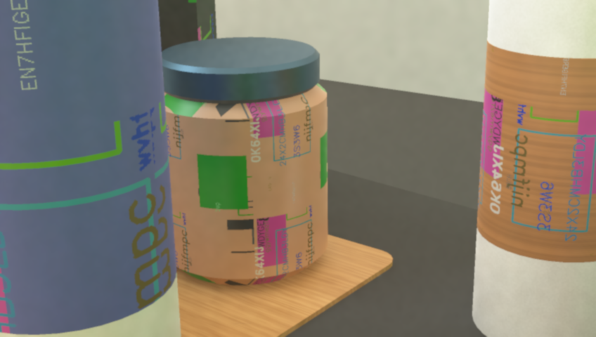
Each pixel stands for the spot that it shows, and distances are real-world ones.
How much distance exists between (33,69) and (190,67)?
0.391 feet

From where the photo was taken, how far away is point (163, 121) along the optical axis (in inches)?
11.09

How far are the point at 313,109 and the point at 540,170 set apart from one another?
4.12 inches

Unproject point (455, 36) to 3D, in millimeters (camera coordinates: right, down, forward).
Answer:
(609, -511, 3357)

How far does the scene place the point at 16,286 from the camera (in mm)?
261

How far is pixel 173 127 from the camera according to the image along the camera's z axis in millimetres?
364

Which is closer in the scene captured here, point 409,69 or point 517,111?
point 517,111

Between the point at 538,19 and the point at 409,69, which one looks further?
the point at 409,69

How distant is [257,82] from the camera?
352 millimetres

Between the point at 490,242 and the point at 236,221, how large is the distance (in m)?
0.106

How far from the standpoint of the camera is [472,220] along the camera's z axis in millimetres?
455

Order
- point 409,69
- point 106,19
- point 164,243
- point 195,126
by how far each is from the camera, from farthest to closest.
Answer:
point 409,69 > point 195,126 > point 164,243 > point 106,19

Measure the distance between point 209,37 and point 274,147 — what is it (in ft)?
0.493

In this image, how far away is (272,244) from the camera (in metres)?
0.374

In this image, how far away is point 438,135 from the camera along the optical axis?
296.4 centimetres

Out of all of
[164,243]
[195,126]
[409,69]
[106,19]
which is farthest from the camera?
[409,69]

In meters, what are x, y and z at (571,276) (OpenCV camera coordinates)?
(0.099, 0.039, 0.315)

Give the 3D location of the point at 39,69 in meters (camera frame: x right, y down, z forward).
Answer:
(-0.072, -0.027, 0.241)

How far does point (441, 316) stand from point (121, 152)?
16.3cm

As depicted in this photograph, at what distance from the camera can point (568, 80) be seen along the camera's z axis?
0.293 metres

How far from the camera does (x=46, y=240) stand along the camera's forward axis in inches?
10.11

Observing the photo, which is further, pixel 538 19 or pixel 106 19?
pixel 538 19

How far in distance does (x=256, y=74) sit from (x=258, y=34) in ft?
11.821
